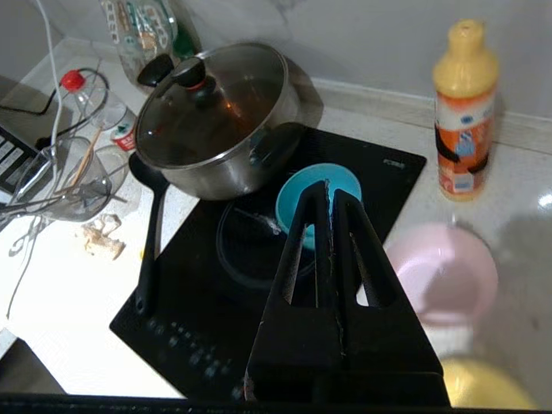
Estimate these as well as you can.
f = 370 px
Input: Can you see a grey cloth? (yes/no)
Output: no
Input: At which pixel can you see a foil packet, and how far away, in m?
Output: I can't answer that: there isn't a foil packet in the photo.
Input: Give the pixel coordinates of a lidded steel pot.
Output: x=214, y=121
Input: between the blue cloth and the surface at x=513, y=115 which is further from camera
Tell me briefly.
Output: I don't see any blue cloth in this image.
Input: When you look at this photo, can you tell me which of the two, the surface at x=524, y=363 or the surface at x=109, y=172, is positioned farther away from the camera that took it? Tell me briefly.
Output: Farther: the surface at x=109, y=172
Input: If I drew a straight line from the surface at x=160, y=355 to the black cooktop located at x=266, y=270, how long would it be, in m? Tell me briefly.
Output: Straight line: 0.173m.
Input: Distance of the surface at x=467, y=108 from camera < 0.57m? (yes/no)
Output: yes
